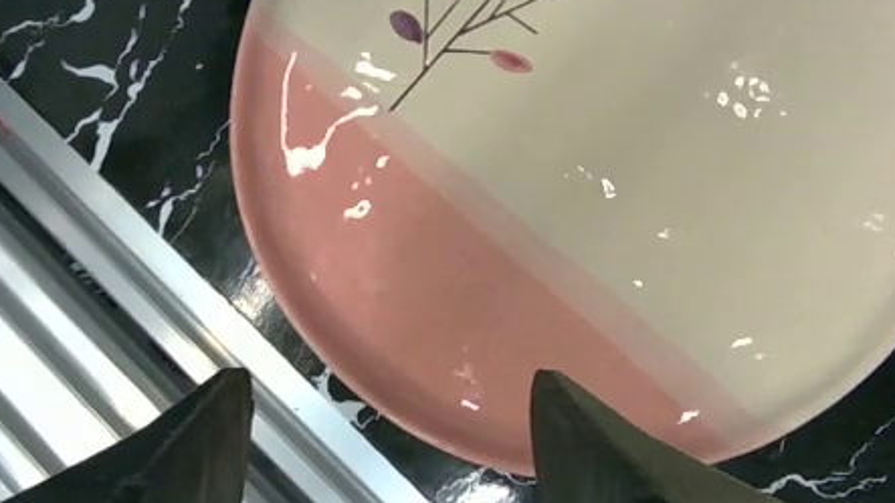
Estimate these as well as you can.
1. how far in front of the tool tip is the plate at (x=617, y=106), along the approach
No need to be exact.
About 11 cm.
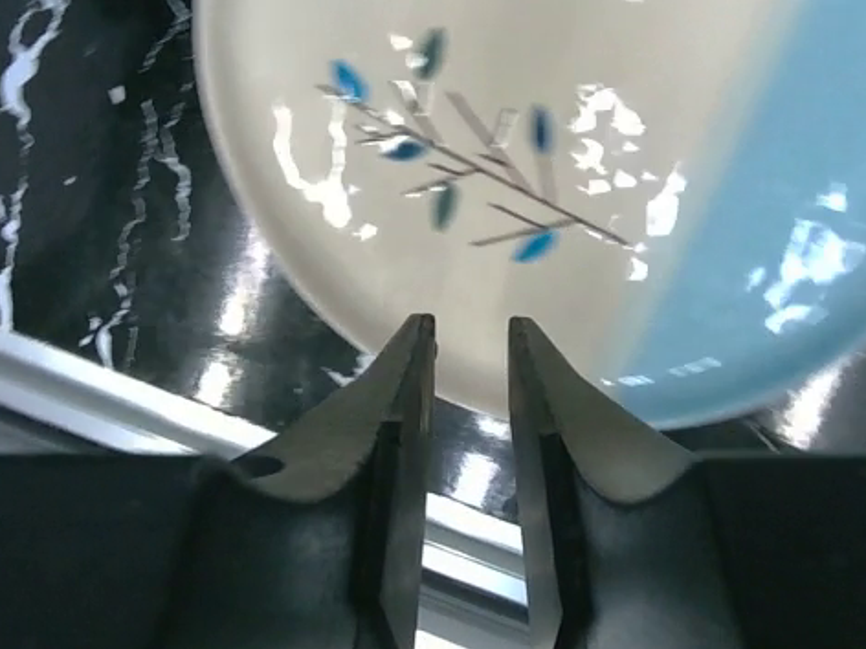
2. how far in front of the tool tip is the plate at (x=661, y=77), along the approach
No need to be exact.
About 7 cm.
